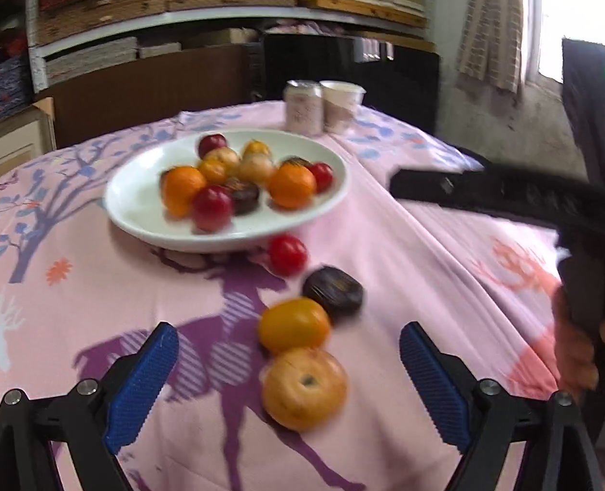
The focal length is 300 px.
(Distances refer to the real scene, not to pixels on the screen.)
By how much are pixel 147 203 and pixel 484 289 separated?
335 mm

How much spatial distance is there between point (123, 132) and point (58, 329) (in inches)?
18.47

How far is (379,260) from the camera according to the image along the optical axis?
0.802 ft

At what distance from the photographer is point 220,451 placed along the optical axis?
12.2cm

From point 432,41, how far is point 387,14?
39.0cm

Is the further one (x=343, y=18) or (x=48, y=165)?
(x=343, y=18)

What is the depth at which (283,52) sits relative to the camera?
98.0 cm

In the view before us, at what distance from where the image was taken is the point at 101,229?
0.253 m

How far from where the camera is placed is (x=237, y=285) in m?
0.214

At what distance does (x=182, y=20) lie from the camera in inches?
32.47

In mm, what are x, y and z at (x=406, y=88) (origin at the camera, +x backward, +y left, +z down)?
(-1274, -530, -780)

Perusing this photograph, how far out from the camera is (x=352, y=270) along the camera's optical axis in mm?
233

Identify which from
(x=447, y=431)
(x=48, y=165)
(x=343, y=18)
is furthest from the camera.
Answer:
(x=343, y=18)

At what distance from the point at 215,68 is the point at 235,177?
964 millimetres

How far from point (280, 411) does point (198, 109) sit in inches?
46.20

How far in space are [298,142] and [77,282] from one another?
1.000 ft

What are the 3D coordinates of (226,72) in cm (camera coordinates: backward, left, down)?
(-100.6, 29.5, -69.0)

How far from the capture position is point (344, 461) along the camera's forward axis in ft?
0.398

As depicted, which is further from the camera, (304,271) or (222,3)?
(222,3)

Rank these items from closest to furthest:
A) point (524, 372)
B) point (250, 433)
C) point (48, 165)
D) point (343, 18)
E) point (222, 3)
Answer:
point (250, 433) → point (524, 372) → point (48, 165) → point (222, 3) → point (343, 18)

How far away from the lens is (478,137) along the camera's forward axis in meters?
1.318

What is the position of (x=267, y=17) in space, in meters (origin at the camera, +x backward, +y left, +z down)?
(-1.017, 0.139, -1.003)

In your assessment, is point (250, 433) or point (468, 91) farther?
point (468, 91)
